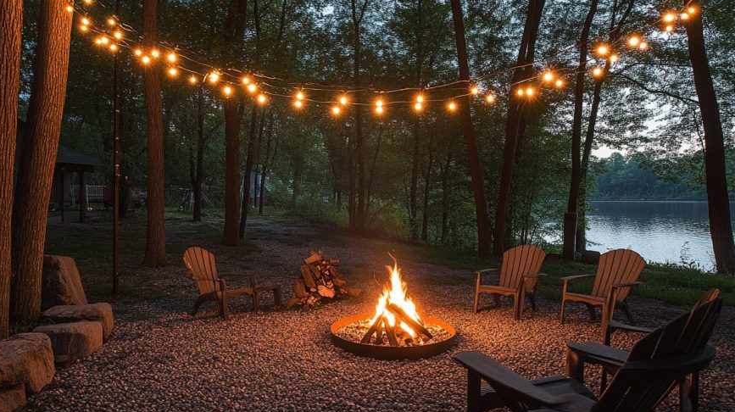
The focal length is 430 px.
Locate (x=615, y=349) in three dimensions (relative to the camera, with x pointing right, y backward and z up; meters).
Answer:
(1.47, -2.57, -0.85)

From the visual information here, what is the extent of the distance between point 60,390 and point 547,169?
537 inches

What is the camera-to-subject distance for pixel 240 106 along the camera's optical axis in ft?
38.5

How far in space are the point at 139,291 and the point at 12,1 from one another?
3821 mm

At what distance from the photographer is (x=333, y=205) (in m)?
24.5

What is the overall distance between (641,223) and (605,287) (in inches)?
1300

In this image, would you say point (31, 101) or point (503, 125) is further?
point (503, 125)

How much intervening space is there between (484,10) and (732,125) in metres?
6.63

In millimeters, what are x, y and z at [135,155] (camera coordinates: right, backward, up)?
(-9040, -16481, 1956)

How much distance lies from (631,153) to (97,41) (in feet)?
46.0

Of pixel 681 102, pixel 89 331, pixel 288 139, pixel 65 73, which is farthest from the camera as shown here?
pixel 288 139

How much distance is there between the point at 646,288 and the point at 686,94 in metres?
6.97

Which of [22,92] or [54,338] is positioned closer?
[54,338]

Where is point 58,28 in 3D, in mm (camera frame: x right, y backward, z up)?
(-2960, -4070, 1701)

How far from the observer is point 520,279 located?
5.06 m

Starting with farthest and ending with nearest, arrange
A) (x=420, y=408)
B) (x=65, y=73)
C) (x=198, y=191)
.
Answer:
(x=198, y=191) → (x=65, y=73) → (x=420, y=408)

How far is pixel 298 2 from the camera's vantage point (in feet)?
48.8

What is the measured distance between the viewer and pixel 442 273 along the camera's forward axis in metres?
8.57

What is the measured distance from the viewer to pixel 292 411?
2725 millimetres

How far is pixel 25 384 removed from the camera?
2677 mm

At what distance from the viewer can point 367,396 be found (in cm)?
298

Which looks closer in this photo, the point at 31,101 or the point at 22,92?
the point at 31,101

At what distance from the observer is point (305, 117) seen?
1879 centimetres
